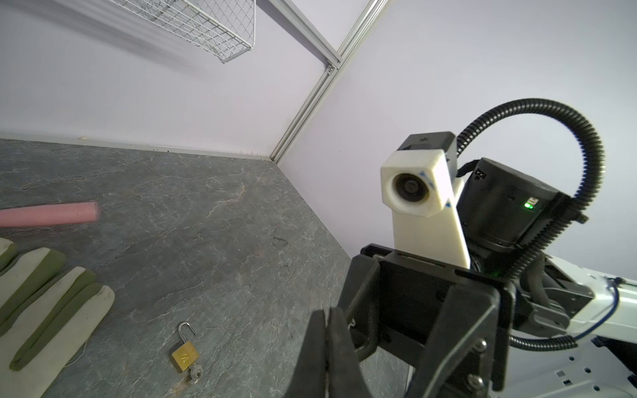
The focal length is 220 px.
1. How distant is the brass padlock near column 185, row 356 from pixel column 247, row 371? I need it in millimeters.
roughly 90 millimeters
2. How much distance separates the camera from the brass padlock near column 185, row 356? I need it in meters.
roughly 0.281 meters
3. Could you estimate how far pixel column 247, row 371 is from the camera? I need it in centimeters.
roughly 32.2 centimeters
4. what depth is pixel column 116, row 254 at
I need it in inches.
roughly 12.4 inches
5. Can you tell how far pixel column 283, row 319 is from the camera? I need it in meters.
roughly 0.417 meters
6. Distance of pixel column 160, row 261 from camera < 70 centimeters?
yep
